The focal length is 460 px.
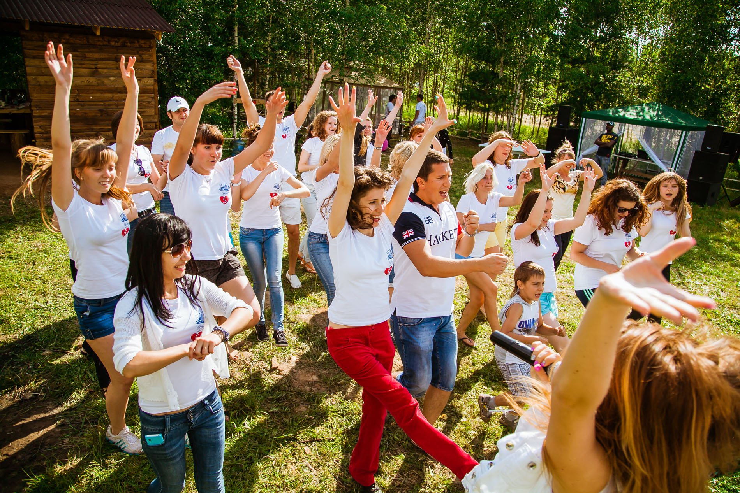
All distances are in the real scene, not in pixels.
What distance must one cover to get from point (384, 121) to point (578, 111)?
17.0 m

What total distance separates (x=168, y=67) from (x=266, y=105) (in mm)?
11663

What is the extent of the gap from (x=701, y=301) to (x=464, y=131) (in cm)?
2269

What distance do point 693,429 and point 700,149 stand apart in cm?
1456

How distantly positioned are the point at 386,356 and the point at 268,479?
1206 millimetres

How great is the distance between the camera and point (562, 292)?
6508 mm

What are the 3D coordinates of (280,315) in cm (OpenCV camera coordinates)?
(-91, 71, 466)

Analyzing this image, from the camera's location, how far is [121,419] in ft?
10.2

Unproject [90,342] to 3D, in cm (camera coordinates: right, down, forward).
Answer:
(-190, 65, 310)

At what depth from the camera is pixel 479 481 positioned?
152 centimetres

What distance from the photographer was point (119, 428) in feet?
10.3

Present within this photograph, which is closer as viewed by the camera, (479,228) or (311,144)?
(479,228)

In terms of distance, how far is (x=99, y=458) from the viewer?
314cm

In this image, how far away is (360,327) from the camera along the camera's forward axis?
2.74m

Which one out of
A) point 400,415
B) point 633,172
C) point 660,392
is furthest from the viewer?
point 633,172

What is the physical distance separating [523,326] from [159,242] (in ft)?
9.20

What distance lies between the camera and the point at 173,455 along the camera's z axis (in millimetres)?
2201

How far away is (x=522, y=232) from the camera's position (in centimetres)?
421

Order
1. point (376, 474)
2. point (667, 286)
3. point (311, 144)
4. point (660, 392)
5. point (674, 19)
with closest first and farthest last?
1. point (667, 286)
2. point (660, 392)
3. point (376, 474)
4. point (311, 144)
5. point (674, 19)

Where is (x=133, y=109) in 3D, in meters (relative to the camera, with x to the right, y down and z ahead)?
(-1.71, -0.99, 3.31)

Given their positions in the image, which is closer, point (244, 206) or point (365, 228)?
point (365, 228)

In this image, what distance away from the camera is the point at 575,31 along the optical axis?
58.4ft

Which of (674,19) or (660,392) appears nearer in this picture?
(660,392)
